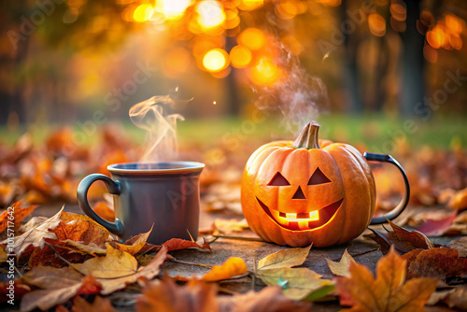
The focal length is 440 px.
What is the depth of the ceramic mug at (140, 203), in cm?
40.3
